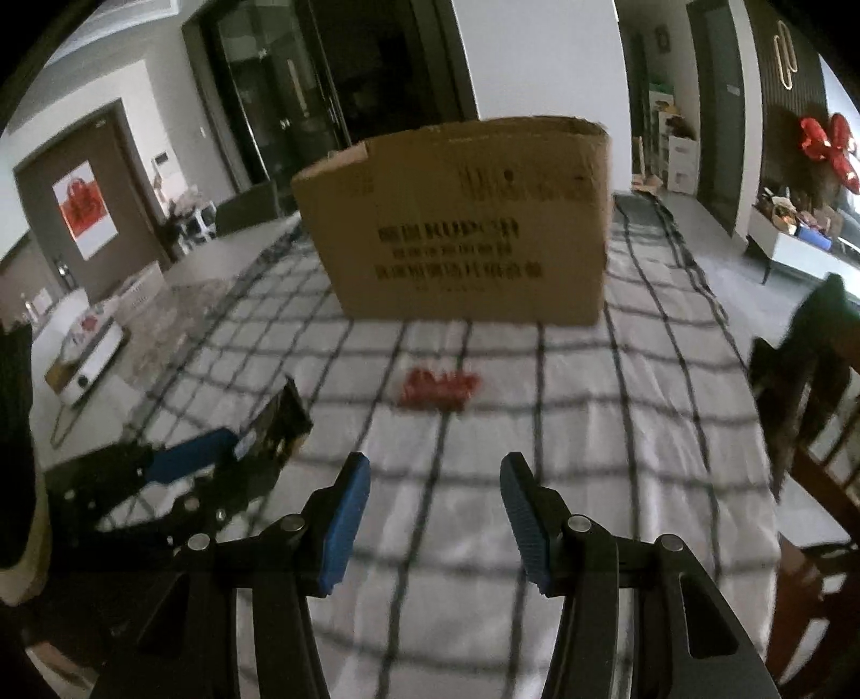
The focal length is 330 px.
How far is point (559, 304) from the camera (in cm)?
23.8
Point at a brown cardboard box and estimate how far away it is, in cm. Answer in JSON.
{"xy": [473, 219], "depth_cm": 20.4}
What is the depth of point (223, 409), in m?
0.272
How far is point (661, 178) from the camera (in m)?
2.326
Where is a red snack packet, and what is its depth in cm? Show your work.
Pixel: (446, 391)
Edges: (438, 409), (440, 374)
Apparent size = √((440 − 438)² + (409 − 374)²) = 35 px
Physical size ≈ 2.3 cm
Distance from the camera = focal length × physical size ÷ apparent size = 330 × 2.3 ÷ 35 = 21.7 cm
